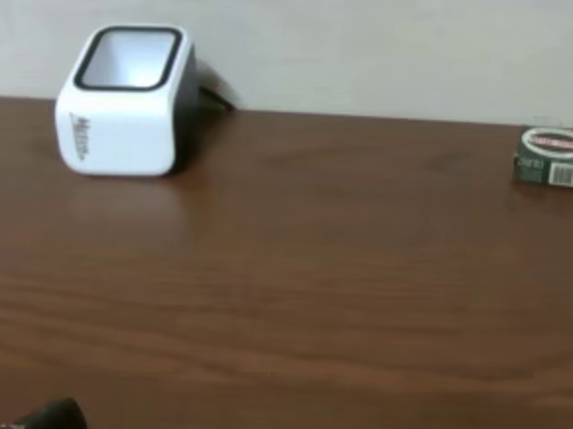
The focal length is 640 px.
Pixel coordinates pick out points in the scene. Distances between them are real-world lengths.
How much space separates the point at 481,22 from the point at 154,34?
28.2 cm

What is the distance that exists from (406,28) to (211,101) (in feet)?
0.668

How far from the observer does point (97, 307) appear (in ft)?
1.289

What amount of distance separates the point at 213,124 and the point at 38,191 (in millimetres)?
165

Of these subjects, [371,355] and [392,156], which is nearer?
[371,355]

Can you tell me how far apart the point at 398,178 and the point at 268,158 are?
11.3 centimetres

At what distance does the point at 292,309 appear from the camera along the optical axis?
0.378 metres

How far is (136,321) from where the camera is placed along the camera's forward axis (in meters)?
0.379

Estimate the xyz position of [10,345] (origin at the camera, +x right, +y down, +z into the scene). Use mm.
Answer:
(-144, 70, 370)

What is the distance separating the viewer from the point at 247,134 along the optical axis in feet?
1.942

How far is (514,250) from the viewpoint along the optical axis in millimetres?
413

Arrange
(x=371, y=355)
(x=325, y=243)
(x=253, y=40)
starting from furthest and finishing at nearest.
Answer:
(x=253, y=40) → (x=325, y=243) → (x=371, y=355)

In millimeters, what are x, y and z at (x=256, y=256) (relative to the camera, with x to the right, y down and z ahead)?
(-17, 28, 428)

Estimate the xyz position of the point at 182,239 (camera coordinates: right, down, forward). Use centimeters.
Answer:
(-6.8, 1.7, 44.9)

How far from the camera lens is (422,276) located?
0.396 m

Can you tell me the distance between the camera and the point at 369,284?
39.4 cm

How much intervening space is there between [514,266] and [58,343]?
0.272 meters

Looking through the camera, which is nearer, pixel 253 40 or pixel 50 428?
pixel 50 428

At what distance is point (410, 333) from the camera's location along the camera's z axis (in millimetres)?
353

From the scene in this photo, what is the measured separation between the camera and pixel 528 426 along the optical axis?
0.290 metres

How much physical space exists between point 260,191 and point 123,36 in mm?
183

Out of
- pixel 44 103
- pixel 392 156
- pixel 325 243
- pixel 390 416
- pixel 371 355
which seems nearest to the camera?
pixel 390 416
